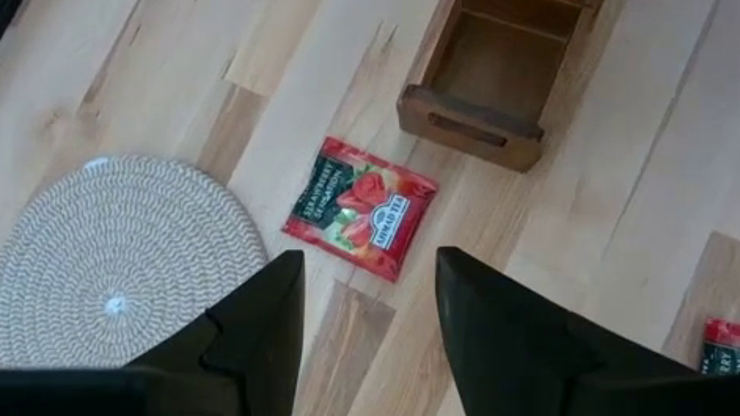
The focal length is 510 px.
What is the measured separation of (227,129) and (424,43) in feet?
0.457

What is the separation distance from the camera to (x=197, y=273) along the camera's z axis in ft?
1.014

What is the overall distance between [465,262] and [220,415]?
60mm

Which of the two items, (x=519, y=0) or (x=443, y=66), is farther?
(x=443, y=66)

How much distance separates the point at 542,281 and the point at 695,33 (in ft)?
0.554

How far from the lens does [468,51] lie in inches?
12.15

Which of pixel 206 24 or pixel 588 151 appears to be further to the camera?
pixel 206 24

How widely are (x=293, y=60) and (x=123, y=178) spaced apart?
0.137 meters

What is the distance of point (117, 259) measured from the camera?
1.035 ft

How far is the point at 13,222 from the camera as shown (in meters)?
0.336

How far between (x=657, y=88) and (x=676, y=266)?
0.100 metres

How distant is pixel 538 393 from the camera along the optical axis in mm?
68

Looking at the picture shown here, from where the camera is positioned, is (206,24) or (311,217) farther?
(206,24)

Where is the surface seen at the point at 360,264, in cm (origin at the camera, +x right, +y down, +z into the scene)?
(-0.6, 3.3, 30.3)

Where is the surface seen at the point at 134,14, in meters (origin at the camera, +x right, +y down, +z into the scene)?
(-0.171, -0.140, 0.349)

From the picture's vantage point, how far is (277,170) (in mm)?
320

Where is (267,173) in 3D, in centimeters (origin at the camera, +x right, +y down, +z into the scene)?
(-6.6, -2.2, 32.1)

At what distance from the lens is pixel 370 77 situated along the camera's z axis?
32.2 centimetres

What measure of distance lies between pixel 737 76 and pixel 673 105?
3.8 cm

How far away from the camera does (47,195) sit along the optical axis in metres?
0.328

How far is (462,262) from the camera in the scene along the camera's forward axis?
0.324ft

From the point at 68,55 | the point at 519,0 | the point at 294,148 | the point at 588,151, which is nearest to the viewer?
the point at 519,0

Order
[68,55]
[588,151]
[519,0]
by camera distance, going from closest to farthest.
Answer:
1. [519,0]
2. [588,151]
3. [68,55]
